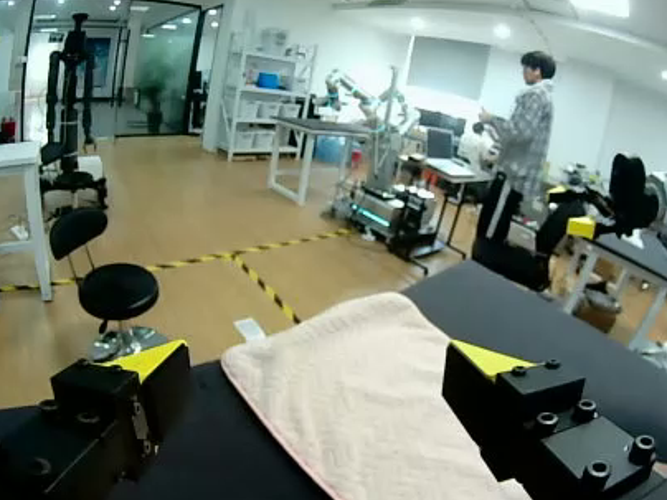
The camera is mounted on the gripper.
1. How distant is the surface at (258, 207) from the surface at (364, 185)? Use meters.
About 0.87 meters
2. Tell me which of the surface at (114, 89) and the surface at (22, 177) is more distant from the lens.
The surface at (114, 89)
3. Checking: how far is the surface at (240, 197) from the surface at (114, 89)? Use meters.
About 2.70 meters
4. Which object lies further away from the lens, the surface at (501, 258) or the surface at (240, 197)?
The surface at (240, 197)
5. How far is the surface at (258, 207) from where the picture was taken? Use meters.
About 2.80 meters
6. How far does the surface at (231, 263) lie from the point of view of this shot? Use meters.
About 1.98 meters
